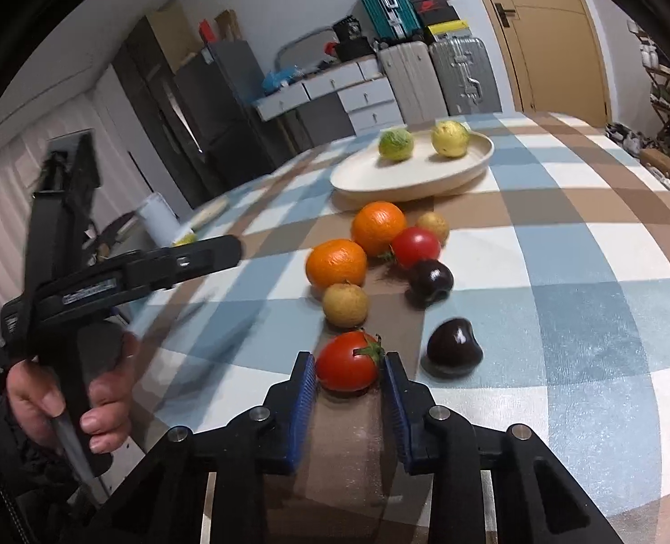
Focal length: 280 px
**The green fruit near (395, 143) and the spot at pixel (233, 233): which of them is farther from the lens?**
spot at pixel (233, 233)

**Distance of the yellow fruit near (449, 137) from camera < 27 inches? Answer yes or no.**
yes

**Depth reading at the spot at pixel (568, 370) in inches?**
3.5

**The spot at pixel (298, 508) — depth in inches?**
3.6

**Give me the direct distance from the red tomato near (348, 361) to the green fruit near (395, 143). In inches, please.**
12.0

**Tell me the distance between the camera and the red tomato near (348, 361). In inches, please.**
4.8

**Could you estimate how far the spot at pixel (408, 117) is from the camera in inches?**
61.5

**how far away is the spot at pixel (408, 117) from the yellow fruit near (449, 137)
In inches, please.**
62.1

